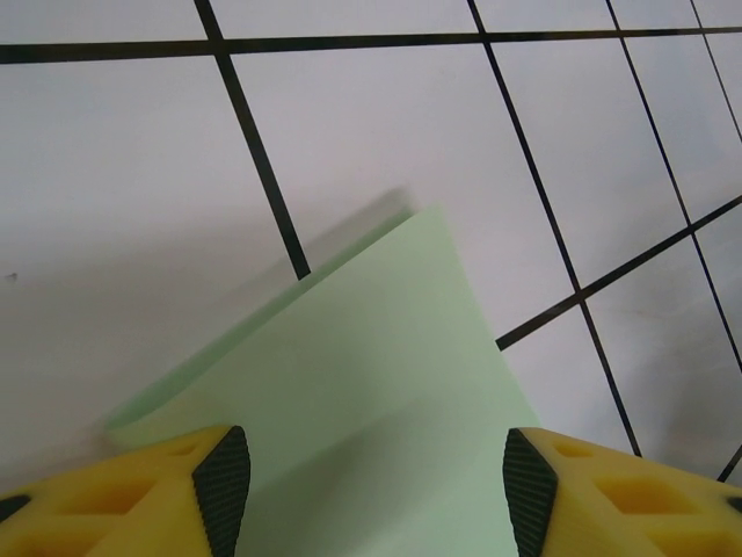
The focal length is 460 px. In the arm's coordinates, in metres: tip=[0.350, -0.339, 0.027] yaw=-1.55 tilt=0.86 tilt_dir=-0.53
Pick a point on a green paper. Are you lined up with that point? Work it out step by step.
Green paper: at (369, 388)
Going straight down, the gripper lands at: (334, 440)
Offset right in the image ≈ 0.009 m
Offset up in the image ≈ 0.013 m
Image right, in the arm's axes = (cos(yaw), sin(yaw)) = (cos(-1.55), sin(-1.55)) = (0.021, -1.000)
Image up, in the arm's axes = (-sin(yaw), cos(yaw)) = (1.000, 0.021)
Move = offset right × image right + offset up × image up = 0.009 × (0.021, -1.000) + 0.013 × (1.000, 0.021) = (0.013, -0.009) m
Target = tip + move = (0.350, -0.339) + (0.013, -0.009) = (0.363, -0.348) m
Distance to move = √(0.013² + (-0.009)²) = 0.016 m
Lined up (within 0.02 m)? 0.016 < 0.02, so yes
